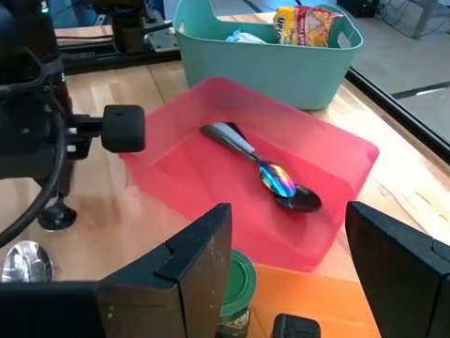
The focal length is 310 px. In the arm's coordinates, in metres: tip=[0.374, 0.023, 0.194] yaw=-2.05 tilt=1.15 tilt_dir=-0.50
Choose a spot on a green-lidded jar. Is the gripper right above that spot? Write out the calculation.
Green-lidded jar: pixel (233, 323)
Where the gripper would land: below the image
Error right in the image ≈ -0.027 m
Error up in the image ≈ 0.002 m
Image right, in the arm's axes = (cos(yaw), sin(yaw)) = (cos(-2.05), sin(-2.05)) = (-0.461, -0.887)
Image up, in the arm's axes = (-sin(yaw), cos(yaw)) = (0.887, -0.461)
Move = error right × image right + error up × image up = -0.027 × (-0.461, -0.887) + 0.002 × (0.887, -0.461) = (0.014, 0.023) m
New position = tip + move = (0.374, 0.023) + (0.014, 0.023) = (0.388, 0.046) m
Length of the move = √(0.014² + 0.023²) = 0.027 m
Lined up (within 0.02 m)? 0.027 ≥ 0.02, so no
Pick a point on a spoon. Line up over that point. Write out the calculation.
Spoon: pixel (296, 197)
Where the gripper would land: below the image
Error right in the image ≈ 0.030 m
Error up in the image ≈ 0.159 m
Image right, in the arm's axes = (cos(yaw), sin(yaw)) = (cos(-2.05), sin(-2.05)) = (-0.461, -0.887)
Image up, in the arm's axes = (-sin(yaw), cos(yaw)) = (0.887, -0.461)
Move = error right × image right + error up × image up = 0.030 × (-0.461, -0.887) + 0.159 × (0.887, -0.461) = (0.127, -0.100) m
New position = tip + move = (0.374, 0.023) + (0.127, -0.100) = (0.501, -0.077) m
Length of the move = √(0.127² + (-0.100)²) = 0.162 m
Lined up before the move (within 0.02 m)? 0.162 ≥ 0.02, so no
